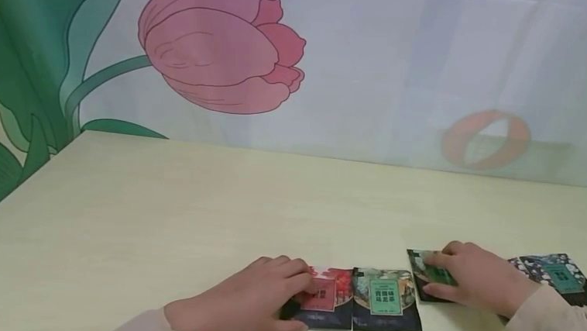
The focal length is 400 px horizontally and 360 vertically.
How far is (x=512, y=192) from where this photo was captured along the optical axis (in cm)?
64.3

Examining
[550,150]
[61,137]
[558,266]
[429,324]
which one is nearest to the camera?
[429,324]

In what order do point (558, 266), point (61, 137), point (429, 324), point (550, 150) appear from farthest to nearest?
1. point (61, 137)
2. point (550, 150)
3. point (558, 266)
4. point (429, 324)

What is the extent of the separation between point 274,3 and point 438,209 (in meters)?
0.41

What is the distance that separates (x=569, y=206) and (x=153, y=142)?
723mm

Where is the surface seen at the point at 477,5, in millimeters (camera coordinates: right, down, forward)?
(245, -238, 494)

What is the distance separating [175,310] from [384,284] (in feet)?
0.79

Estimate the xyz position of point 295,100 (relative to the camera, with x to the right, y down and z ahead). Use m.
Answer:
(0.005, -0.115, 0.639)

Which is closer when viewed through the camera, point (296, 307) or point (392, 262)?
point (296, 307)

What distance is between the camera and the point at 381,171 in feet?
2.23

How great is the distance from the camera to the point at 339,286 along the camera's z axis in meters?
0.49

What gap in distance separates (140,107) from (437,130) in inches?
19.31

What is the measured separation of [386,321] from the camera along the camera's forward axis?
1.469ft

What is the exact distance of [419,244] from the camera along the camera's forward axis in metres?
0.55

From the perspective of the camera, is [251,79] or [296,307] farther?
[251,79]

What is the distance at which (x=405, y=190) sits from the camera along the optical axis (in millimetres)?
636

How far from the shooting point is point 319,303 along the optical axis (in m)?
0.47

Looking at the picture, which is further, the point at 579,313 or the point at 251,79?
the point at 251,79

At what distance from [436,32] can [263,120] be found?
1.030 feet

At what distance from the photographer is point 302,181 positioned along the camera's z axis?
651mm

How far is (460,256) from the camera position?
1.452ft

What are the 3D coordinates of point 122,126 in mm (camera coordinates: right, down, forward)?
(-287, -77, 743)

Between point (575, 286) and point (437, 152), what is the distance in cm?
29.3
